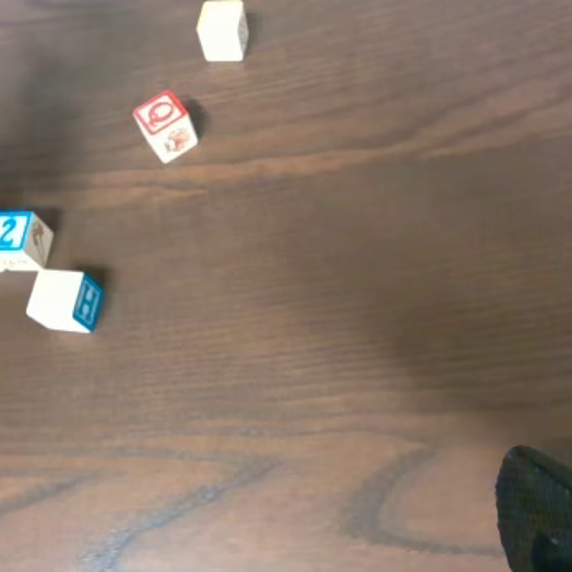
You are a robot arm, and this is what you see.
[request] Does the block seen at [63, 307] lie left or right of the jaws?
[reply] left
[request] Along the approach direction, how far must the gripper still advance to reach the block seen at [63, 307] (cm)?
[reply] about 21.2 centimetres
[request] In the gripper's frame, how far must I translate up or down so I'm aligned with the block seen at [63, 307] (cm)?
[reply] down by 6.7 centimetres
